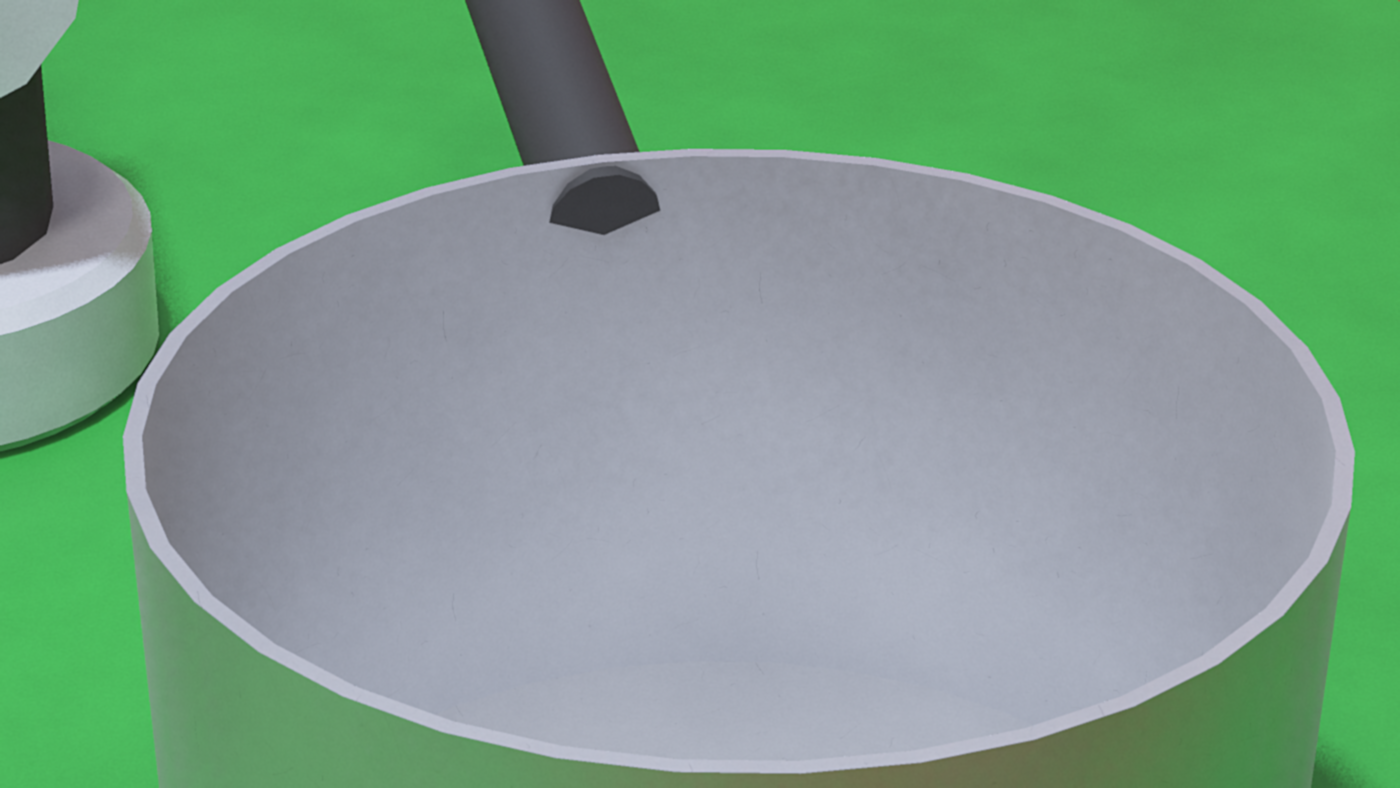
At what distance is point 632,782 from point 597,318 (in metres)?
0.193

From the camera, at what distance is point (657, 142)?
96.4 centimetres

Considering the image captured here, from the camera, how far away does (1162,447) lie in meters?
0.680

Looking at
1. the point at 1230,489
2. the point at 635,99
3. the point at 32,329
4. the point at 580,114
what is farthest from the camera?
the point at 635,99

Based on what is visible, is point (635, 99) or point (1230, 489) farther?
point (635, 99)

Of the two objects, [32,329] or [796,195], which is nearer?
[796,195]

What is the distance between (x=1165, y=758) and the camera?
1.814ft

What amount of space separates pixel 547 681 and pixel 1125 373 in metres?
0.138

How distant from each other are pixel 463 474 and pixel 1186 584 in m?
0.138

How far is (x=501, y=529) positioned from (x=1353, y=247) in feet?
0.934

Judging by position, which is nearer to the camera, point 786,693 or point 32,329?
point 786,693

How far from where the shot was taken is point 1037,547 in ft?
2.341

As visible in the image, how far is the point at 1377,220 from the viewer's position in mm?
930

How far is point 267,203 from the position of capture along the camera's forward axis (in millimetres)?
932

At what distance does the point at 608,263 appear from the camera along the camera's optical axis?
0.705m

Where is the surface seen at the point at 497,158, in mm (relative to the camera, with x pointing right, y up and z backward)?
(-52, 60, -955)

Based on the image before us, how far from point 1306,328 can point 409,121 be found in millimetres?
244

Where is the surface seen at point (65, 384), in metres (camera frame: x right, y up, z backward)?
(-0.140, 0.002, -0.825)

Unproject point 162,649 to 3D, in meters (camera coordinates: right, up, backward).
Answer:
(-0.084, -0.040, -0.586)

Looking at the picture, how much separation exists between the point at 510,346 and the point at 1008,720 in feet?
0.406

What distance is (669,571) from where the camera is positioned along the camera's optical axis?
0.739m

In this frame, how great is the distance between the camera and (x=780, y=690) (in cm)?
74.1

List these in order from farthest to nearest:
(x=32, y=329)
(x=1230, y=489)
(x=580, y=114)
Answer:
(x=32, y=329) > (x=580, y=114) > (x=1230, y=489)
